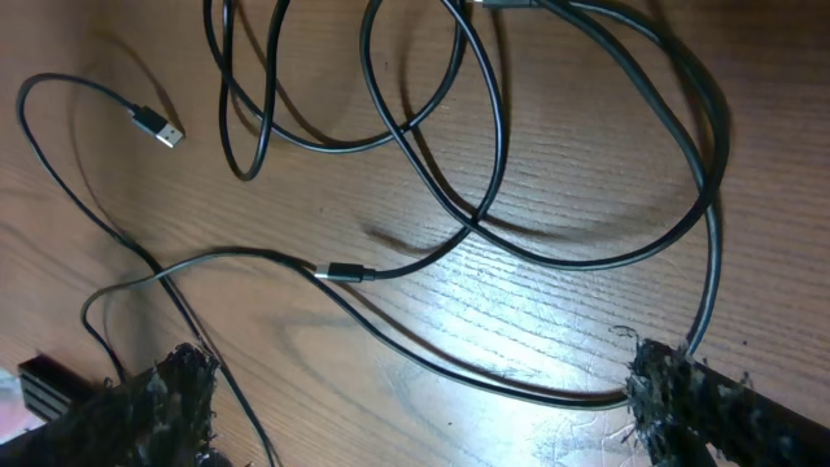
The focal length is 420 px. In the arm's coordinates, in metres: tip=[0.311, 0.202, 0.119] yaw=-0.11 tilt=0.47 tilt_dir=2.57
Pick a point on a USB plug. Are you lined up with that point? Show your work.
USB plug: at (151, 122)
Going straight down, the gripper lands at: (515, 256)
Offset right in the picture ≈ -0.245 m
Offset up in the picture ≈ 0.063 m
Picture right, in the arm's axes = (cos(yaw), sin(yaw)) = (cos(-0.11), sin(-0.11)) = (0.994, -0.110)
Picture up, in the arm's axes = (-sin(yaw), cos(yaw)) = (0.110, 0.994)
Move = offset right × picture right + offset up × picture up = -0.245 × (0.994, -0.110) + 0.063 × (0.110, 0.994) = (-0.237, 0.090) m
New position = tip + move = (0.311, 0.202) + (-0.237, 0.090) = (0.074, 0.292) m
Length of the move = √((-0.237)² + 0.090²) = 0.254 m
Lined up (within 0.02 m)? 0.254 ≥ 0.02, so no
